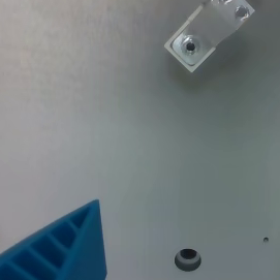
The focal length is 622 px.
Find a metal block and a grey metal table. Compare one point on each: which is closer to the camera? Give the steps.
Metal block: pixel (210, 25), depth ≈ 34.6 cm
Grey metal table: pixel (199, 172), depth ≈ 40.7 cm
Depths: 34.6 < 40.7
Closer: metal block
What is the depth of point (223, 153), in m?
0.402
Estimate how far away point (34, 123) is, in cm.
39.4
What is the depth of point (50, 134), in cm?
39.7
